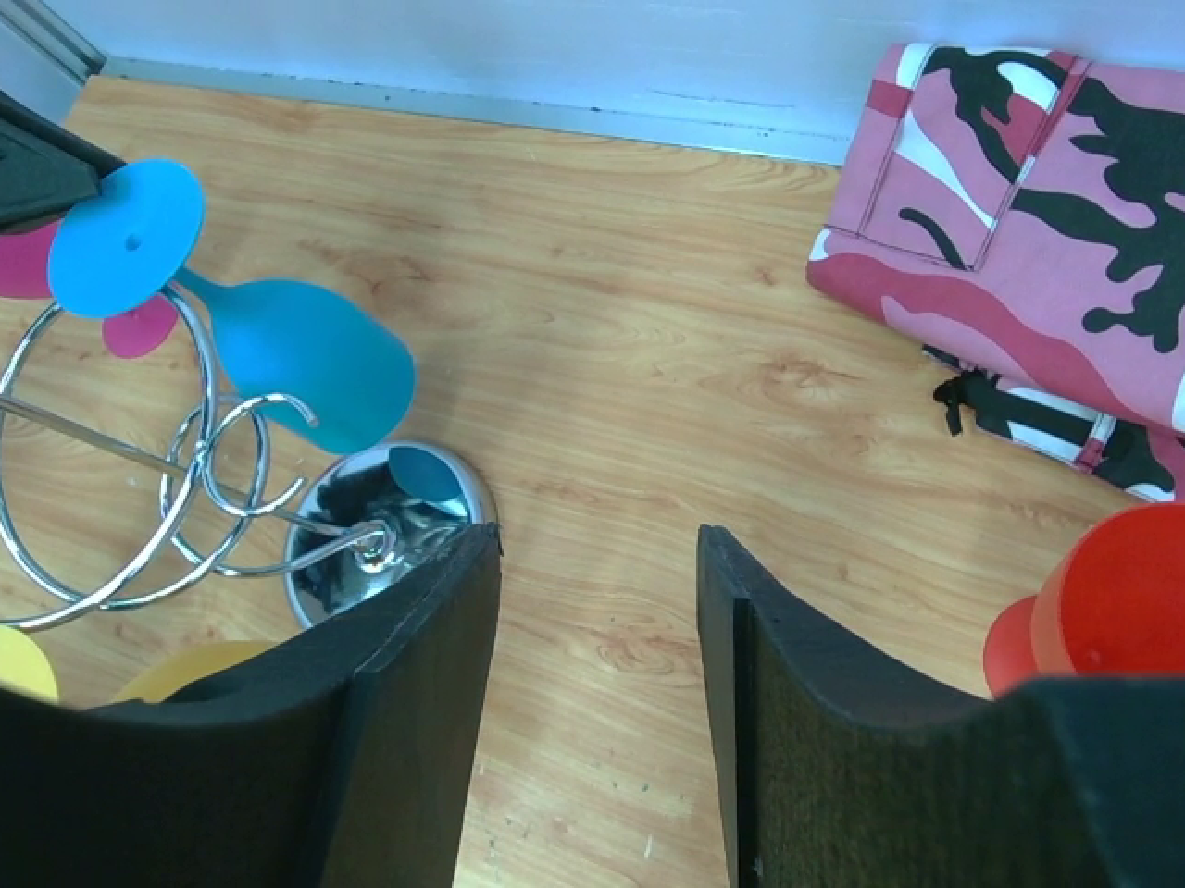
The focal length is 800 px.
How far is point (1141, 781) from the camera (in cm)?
3.1
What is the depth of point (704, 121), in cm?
57.8
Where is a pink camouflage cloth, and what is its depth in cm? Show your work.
Pixel: (1122, 230)
Edge pixels: (1079, 469), (1153, 68)
Span in the image = √((1153 - 1079)² + (469 - 68)²) = 408 px
Actual span ≈ 20.9 cm
Depth = focal length · actual span / span in the image = 800 · 20.9 / 408 = 41.0 cm
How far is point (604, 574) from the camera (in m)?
0.48
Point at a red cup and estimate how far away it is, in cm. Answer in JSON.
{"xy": [1182, 592], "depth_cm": 28.7}
